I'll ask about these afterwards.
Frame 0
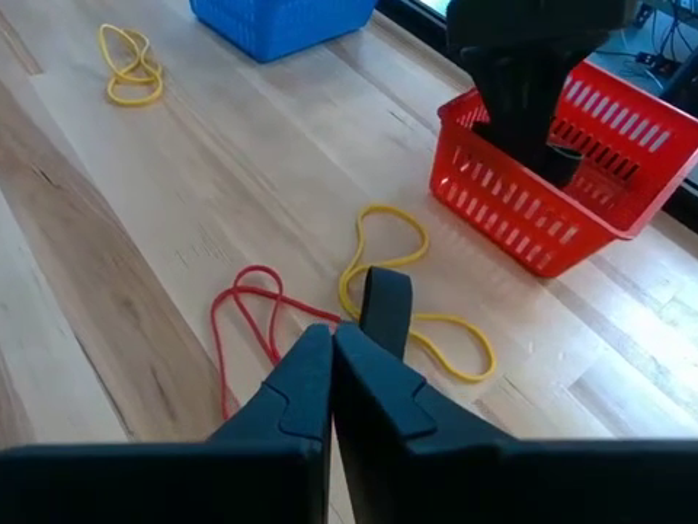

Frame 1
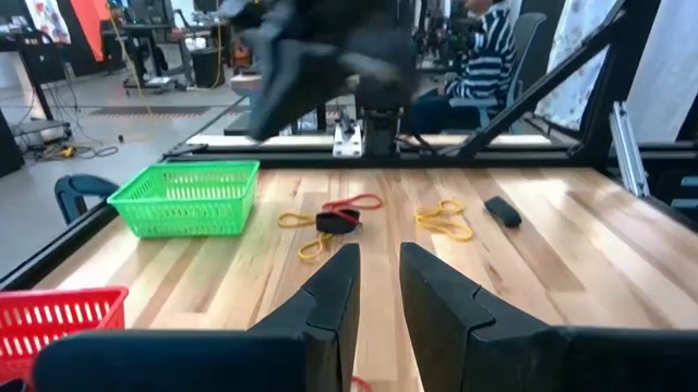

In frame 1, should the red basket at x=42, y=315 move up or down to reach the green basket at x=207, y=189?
up
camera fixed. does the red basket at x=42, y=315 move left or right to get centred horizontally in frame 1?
right
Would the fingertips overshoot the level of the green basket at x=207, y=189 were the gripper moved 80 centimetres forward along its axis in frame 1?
yes
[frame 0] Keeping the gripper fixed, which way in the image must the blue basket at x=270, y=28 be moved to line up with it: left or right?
right
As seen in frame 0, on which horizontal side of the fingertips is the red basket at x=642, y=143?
right
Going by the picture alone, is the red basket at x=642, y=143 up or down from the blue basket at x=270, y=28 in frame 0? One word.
down
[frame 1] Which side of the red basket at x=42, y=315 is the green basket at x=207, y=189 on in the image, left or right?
right
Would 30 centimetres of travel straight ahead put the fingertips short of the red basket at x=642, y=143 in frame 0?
no
